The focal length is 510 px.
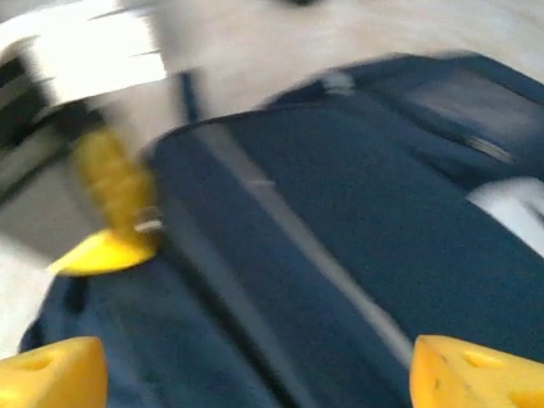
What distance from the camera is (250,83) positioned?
0.501 m

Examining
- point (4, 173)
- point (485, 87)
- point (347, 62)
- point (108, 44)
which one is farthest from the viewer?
point (347, 62)

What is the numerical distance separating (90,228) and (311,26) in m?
0.427

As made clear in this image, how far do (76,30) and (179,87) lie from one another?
0.346m

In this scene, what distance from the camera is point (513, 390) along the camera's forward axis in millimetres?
73

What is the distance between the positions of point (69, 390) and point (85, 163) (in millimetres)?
140

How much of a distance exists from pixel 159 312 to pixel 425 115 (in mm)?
243

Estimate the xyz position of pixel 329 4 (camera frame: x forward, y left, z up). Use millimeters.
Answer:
(580, -68, 235)

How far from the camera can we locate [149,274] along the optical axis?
9.43 inches

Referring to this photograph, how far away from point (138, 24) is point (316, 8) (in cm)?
46.4

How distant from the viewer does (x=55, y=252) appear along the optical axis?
211 mm

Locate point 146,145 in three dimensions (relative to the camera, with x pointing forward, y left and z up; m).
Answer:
(0.452, 0.114, 0.054)

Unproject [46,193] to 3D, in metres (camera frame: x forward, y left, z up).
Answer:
(0.195, 0.089, 0.004)

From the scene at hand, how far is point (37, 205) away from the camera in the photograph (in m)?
0.198

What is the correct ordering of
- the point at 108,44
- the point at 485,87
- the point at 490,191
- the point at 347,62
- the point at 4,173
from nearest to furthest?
the point at 108,44 < the point at 4,173 < the point at 490,191 < the point at 485,87 < the point at 347,62

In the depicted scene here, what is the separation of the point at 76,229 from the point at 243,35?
399 millimetres

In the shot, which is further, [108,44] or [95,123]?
[95,123]

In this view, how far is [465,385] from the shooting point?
0.075m

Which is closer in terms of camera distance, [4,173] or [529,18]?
[4,173]

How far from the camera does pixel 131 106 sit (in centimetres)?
48.1

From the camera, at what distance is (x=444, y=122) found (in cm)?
36.4

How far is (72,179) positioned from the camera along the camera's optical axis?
0.193 meters

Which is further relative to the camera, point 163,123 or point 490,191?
point 163,123
